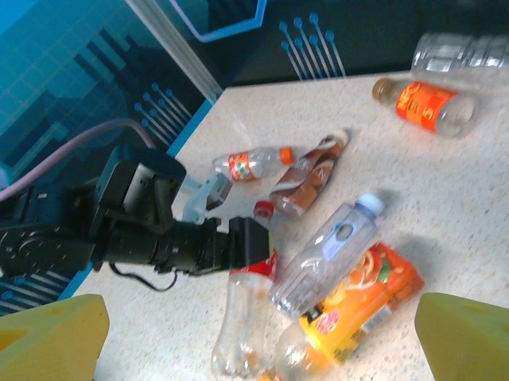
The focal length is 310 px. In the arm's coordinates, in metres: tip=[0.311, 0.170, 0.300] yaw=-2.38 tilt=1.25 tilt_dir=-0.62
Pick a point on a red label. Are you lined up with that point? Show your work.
Red label: pixel (421, 101)
Spot straight below the gripper: below the picture
Gap right in the picture ≈ 0.127 m
Gap up in the picture ≈ 0.330 m
Picture right, in the arm's axes = (cos(yaw), sin(yaw)) = (cos(-2.38), sin(-2.38)) = (-0.724, -0.690)
Picture up, in the arm's axes = (-sin(yaw), cos(yaw)) = (0.690, -0.724)
Move = gap right · picture right + gap up · picture up = 0.127 · (-0.724, -0.690) + 0.330 · (0.690, -0.724) = (0.136, -0.327) m
Target = tip + move = (0.311, 0.170) + (0.136, -0.327) = (0.447, -0.157) m
Length of the move = √(0.136² + (-0.327)²) = 0.354 m
Lined up (within 0.02 m)? 0.354 ≥ 0.02, so no
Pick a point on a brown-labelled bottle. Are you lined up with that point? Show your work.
Brown-labelled bottle: pixel (299, 186)
Spot straight below the gripper: below the picture
Gap right in the picture ≈ -0.062 m
Gap up in the picture ≈ 0.270 m
Picture right, in the arm's axes = (cos(yaw), sin(yaw)) = (cos(-2.38), sin(-2.38)) = (-0.724, -0.690)
Picture up, in the arm's axes = (-sin(yaw), cos(yaw)) = (0.690, -0.724)
Move = gap right · picture right + gap up · picture up = -0.062 · (-0.724, -0.690) + 0.270 · (0.690, -0.724) = (0.231, -0.153) m
Target = tip + move = (0.311, 0.170) + (0.231, -0.153) = (0.542, 0.017) m
Length of the move = √(0.231² + (-0.153)²) = 0.277 m
Lined up (within 0.02 m)? 0.277 ≥ 0.02, so no
